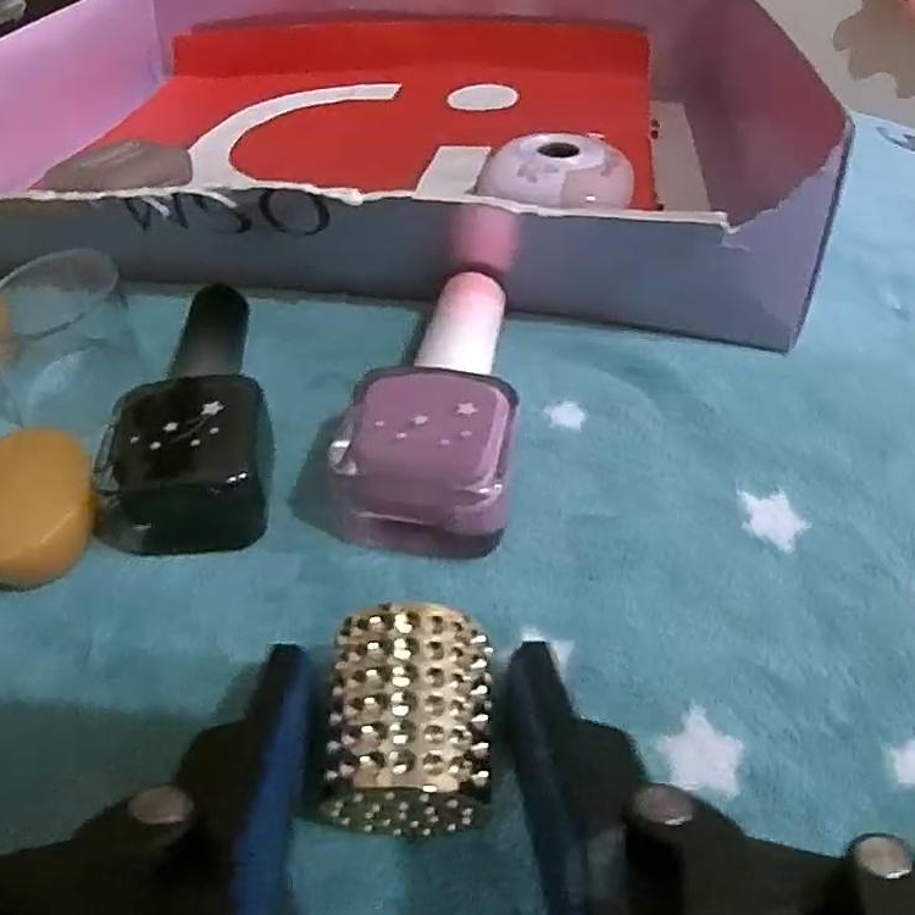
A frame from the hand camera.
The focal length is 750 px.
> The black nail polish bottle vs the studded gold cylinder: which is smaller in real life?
the studded gold cylinder
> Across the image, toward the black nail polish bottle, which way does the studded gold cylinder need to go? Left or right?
left
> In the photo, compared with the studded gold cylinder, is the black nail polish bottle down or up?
up
